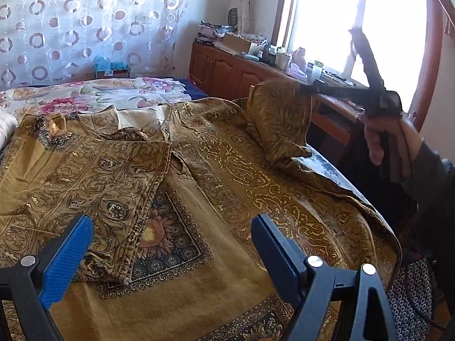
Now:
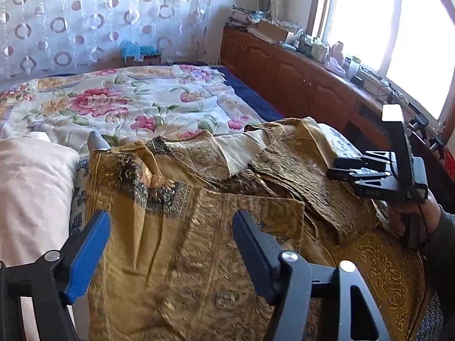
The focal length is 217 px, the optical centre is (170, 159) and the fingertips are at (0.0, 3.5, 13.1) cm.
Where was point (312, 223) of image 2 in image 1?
[181, 160]
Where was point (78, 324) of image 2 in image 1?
out of view
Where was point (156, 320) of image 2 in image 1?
[22, 207]
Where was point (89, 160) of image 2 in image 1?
[21, 121]
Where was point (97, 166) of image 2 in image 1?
[23, 122]
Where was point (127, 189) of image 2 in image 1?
[35, 133]
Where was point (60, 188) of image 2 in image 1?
out of view
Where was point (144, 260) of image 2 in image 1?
[32, 174]
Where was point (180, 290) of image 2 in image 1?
[46, 192]
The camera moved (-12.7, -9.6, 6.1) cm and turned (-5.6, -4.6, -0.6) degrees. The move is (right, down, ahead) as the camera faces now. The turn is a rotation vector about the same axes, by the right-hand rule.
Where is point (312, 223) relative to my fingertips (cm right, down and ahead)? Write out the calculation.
In image 1: (181, 160)
Lens distortion: too large to triangulate
Depth ≈ 19.9 cm
Right of the camera ≈ 16.1 cm
Down from the camera ≈ 7.2 cm
From the fingertips = (right, down, depth) - fingertips = (16.1, 7.2, 19.9) - (0.0, 3.5, 13.1) = (16.1, 3.7, 6.8) cm
Between the fingers? no
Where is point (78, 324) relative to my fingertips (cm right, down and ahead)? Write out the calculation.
In image 1: out of view, so can't triangulate
Depth ≈ 12.3 cm
Right of the camera ≈ -7.3 cm
Down from the camera ≈ 13.0 cm
From the fingertips = (right, down, depth) - fingertips = (-7.3, 13.0, 12.3) - (0.0, 3.5, 13.1) = (-7.3, 9.5, -0.8) cm
Between the fingers? no
